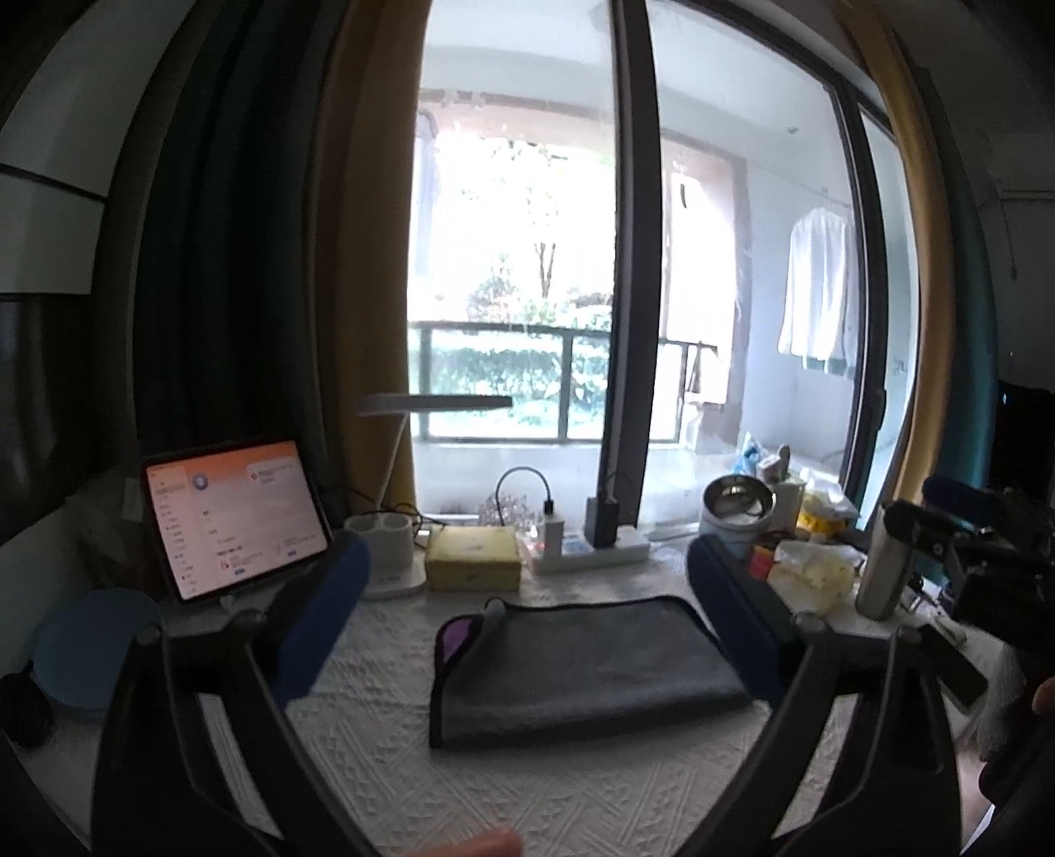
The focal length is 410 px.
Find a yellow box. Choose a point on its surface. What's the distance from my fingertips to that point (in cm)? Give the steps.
Where the fingertips would meet: pixel (522, 532), depth: about 13.1 cm
Yellow box: pixel (472, 560), depth: about 46.8 cm
Forward = object depth - fingertip depth = 46.8 - 13.1 = 33.7 cm
Right of the fingertips: about -6.1 cm
Down from the fingertips: about 12.7 cm
Distance = sqrt(forward^2 + right^2 + down^2) = sqrt(33.7^2 + (-6.1)^2 + 12.7^2) = 36.5 cm
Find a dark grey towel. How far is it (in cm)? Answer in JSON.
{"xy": [581, 666], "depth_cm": 34.5}
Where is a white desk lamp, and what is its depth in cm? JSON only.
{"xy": [396, 527], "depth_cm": 51.0}
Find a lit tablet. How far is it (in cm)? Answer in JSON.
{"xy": [231, 514], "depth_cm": 39.3}
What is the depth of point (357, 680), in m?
0.300
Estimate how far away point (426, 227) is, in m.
0.589
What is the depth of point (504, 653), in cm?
36.0
